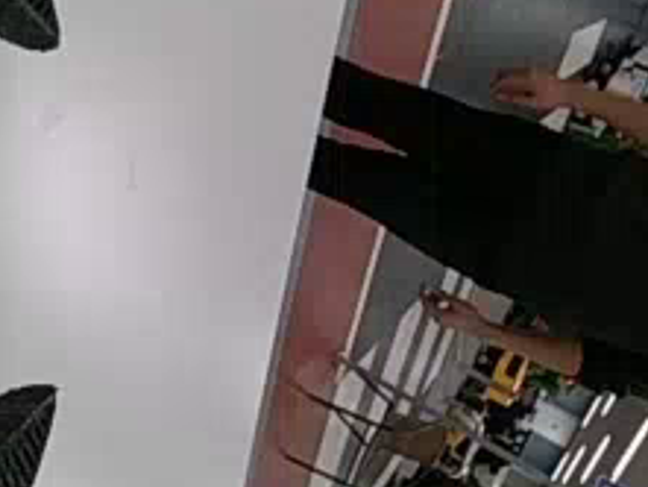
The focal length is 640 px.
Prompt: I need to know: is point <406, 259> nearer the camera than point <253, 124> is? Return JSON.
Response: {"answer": false}

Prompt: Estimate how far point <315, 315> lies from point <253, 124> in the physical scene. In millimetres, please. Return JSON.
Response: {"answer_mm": 2776}

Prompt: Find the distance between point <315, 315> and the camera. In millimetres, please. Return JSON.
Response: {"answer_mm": 3186}

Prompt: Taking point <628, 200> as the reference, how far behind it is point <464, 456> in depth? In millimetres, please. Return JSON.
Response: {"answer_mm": 6427}

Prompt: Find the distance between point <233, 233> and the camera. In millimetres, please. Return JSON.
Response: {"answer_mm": 488}

